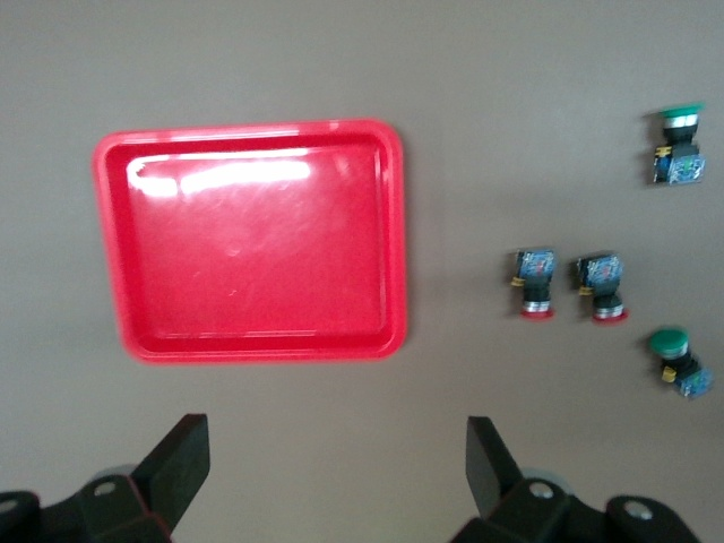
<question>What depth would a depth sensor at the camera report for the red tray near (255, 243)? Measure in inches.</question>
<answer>20.0</answer>
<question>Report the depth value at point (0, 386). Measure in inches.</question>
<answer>22.1</answer>
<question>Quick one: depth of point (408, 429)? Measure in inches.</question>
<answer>21.9</answer>
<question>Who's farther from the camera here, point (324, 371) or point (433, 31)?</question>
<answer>point (324, 371)</answer>
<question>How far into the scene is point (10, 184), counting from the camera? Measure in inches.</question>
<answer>19.8</answer>
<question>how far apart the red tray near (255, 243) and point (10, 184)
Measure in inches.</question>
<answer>11.5</answer>
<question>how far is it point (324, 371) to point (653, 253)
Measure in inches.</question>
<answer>16.2</answer>
